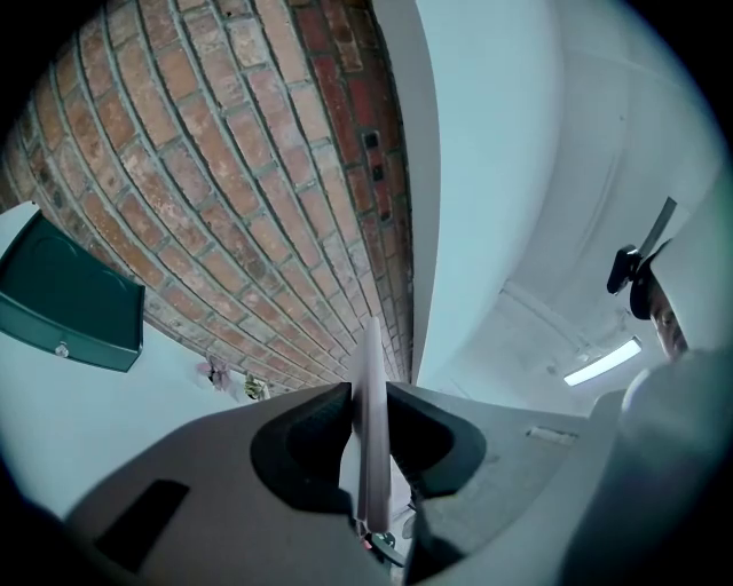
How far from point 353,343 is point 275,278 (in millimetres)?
483

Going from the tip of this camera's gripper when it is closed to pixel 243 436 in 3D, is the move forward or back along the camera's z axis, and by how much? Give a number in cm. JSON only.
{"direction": "back", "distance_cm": 6.7}

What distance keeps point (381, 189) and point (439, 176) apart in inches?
5.98

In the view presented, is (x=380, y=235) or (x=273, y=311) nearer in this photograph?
(x=273, y=311)

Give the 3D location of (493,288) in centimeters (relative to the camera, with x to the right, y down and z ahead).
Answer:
(116.1, -4.3, 135.6)

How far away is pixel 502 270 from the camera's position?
1.191 metres

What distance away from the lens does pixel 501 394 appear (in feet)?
7.182

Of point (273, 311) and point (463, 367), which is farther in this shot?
point (463, 367)

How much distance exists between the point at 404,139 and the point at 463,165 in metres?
0.147

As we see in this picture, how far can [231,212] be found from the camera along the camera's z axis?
0.835ft

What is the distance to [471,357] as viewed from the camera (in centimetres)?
272.4

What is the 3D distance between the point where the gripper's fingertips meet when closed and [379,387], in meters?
0.017

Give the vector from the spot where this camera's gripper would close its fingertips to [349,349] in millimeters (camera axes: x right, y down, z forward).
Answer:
(-75, 203, 660)

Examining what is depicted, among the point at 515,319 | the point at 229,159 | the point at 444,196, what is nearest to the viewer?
the point at 229,159

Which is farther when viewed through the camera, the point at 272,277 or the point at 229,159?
the point at 272,277

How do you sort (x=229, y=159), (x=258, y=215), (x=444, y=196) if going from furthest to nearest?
(x=444, y=196) > (x=258, y=215) > (x=229, y=159)

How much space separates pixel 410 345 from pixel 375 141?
1.223 metres

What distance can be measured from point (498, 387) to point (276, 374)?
3.340 metres

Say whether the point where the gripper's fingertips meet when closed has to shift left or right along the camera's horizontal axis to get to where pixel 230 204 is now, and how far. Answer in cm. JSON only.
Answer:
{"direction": "left", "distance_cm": 24.8}

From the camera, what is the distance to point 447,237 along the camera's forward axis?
43.2 cm

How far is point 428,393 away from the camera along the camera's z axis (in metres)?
0.084

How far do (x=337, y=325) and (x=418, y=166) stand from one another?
54.3 cm

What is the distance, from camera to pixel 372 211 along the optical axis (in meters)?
0.428

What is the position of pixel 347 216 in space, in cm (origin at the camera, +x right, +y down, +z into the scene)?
(-4.1, -18.8, 40.0)

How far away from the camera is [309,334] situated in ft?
1.842

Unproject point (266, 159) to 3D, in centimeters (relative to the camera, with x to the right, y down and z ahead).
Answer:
(-17.4, -23.9, 23.7)

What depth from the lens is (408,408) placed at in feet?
0.239
